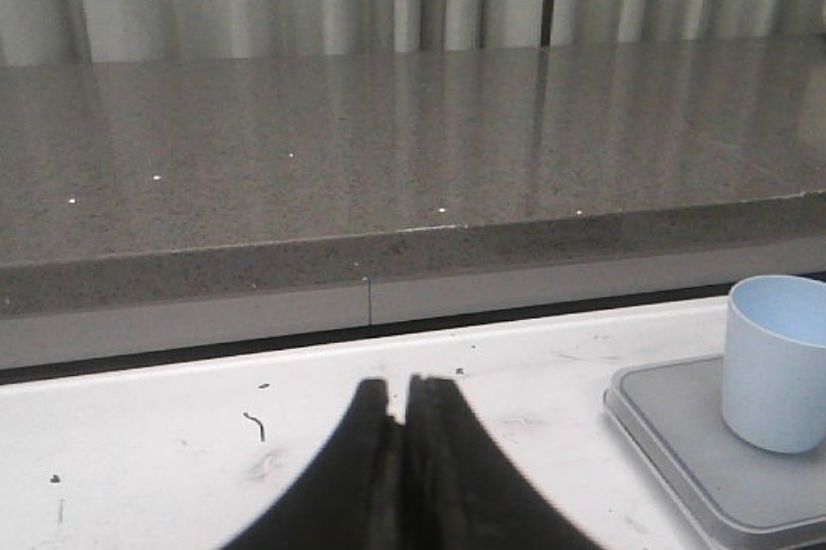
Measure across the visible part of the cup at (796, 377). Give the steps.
Real size ≈ 10.1 cm
Edge pixels: (789, 453), (806, 279)
Size in the image = √((806 − 789)² + (453 − 279)²) = 175 px
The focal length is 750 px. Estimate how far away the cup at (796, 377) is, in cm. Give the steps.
Distance = focal length × real size ÷ size in the image = 750 × 10.1 ÷ 175 = 43.3 cm
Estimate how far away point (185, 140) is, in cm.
76.4
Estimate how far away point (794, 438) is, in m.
0.42
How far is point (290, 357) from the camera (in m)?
0.59
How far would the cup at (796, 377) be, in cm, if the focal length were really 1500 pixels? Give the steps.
Distance = focal length × real size ÷ size in the image = 1500 × 10.1 ÷ 175 = 86.6 cm
